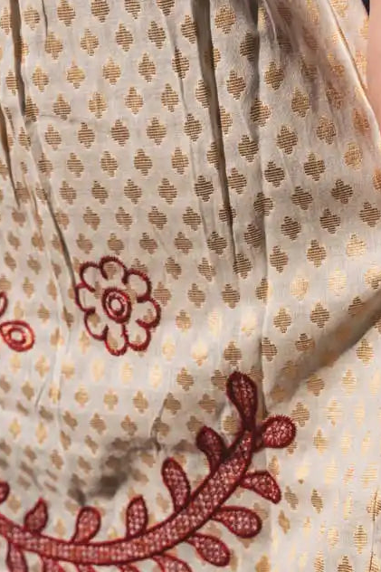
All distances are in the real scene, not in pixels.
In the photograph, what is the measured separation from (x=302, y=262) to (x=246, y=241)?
31 millimetres

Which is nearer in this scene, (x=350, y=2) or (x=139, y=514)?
(x=350, y=2)

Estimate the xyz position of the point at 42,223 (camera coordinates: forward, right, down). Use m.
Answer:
(0.67, -0.08, -0.03)

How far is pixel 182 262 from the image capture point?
654 millimetres

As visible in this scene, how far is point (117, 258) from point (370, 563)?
21 centimetres

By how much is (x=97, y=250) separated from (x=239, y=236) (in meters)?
0.08

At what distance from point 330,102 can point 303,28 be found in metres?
0.04

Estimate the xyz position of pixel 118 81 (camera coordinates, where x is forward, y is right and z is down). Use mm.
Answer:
(620, -37, -104)

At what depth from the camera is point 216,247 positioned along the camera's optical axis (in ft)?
2.10

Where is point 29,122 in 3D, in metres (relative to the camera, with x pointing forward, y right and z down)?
(0.64, -0.09, -0.09)

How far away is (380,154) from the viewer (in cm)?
61

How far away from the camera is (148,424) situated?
68 centimetres

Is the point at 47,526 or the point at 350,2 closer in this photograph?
the point at 350,2

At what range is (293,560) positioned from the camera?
683mm

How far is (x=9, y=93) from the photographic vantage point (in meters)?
0.64

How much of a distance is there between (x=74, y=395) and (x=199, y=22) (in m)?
0.23

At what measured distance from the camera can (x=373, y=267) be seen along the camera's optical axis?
61 cm

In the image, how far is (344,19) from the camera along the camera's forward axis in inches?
23.3

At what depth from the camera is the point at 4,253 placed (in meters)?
0.70

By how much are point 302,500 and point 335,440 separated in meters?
0.04

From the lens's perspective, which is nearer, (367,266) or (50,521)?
(367,266)
